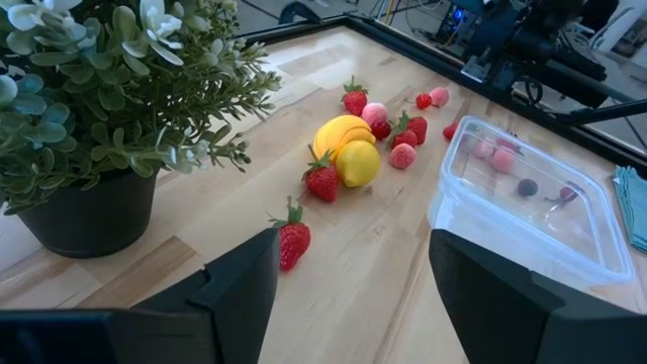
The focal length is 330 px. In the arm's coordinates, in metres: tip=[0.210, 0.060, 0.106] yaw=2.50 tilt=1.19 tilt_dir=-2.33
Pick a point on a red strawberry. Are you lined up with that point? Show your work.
Red strawberry: pixel (288, 247)
Where the gripper would land if lowered straight down: (289, 361)
Offset right in the image ≈ -0.008 m
Offset up in the image ≈ 0.070 m
Image right, in the arm's axes = (cos(yaw), sin(yaw)) = (cos(2.50), sin(2.50)) = (-0.801, 0.598)
Image up, in the arm's axes = (-sin(yaw), cos(yaw)) = (-0.598, -0.801)
Move = offset right * image right + offset up * image up = -0.008 * (-0.801, 0.598) + 0.070 * (-0.598, -0.801) = (-0.035, -0.061) m
Target = tip + move = (0.210, 0.060) + (-0.035, -0.061) = (0.175, -0.001) m
Distance to move = sqrt((-0.035)^2 + (-0.061)^2) = 0.070 m
Lined up (within 0.02 m)? 0.070 >= 0.02, so no
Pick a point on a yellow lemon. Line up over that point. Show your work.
Yellow lemon: pixel (358, 158)
Where the gripper would land if lowered straight down: (289, 361)
Offset right in the image ≈ 0.048 m
Offset up in the image ≈ 0.180 m
Image right, in the arm's axes = (cos(yaw), sin(yaw)) = (cos(2.50), sin(2.50)) = (-0.801, 0.598)
Image up, in the arm's axes = (-sin(yaw), cos(yaw)) = (-0.598, -0.801)
Move = offset right * image right + offset up * image up = 0.048 * (-0.801, 0.598) + 0.180 * (-0.598, -0.801) = (-0.146, -0.115) m
Target = tip + move = (0.210, 0.060) + (-0.146, -0.115) = (0.064, -0.055) m
Distance to move = sqrt((-0.146)^2 + (-0.115)^2) = 0.186 m
Lined up before moving (within 0.02 m)? 0.186 >= 0.02, so no
